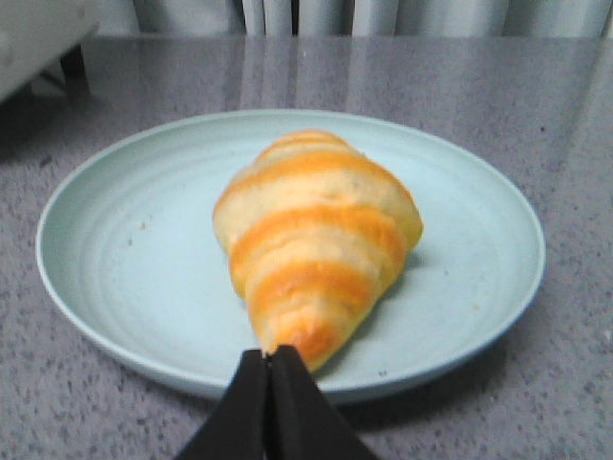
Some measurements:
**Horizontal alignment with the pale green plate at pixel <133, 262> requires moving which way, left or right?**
left

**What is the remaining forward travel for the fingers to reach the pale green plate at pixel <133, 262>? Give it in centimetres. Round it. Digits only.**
11

